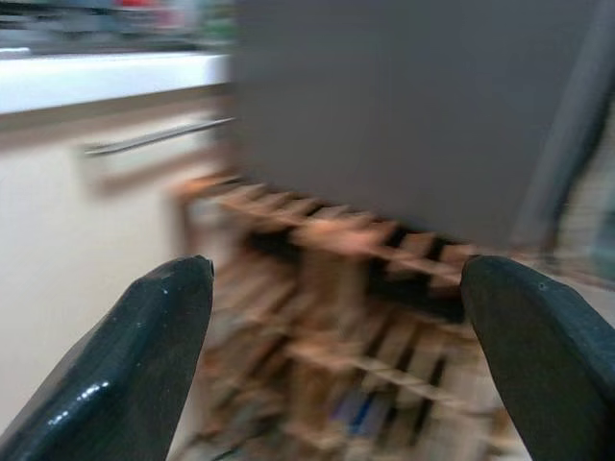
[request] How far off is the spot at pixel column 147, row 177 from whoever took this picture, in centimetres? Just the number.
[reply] 47.9
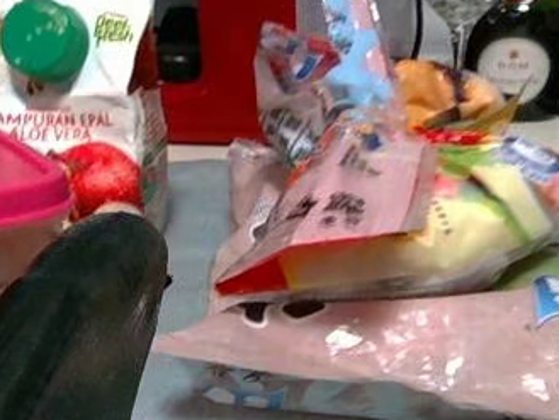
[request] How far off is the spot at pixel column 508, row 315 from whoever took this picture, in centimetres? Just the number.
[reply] 17.9
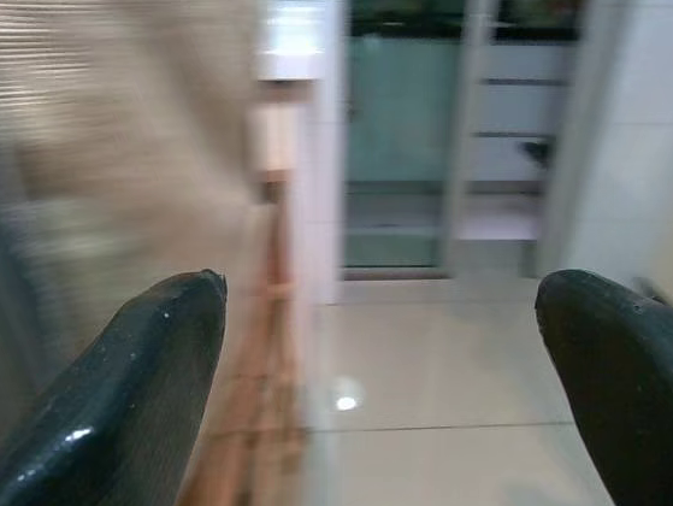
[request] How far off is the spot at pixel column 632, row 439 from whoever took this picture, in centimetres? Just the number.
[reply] 7.1
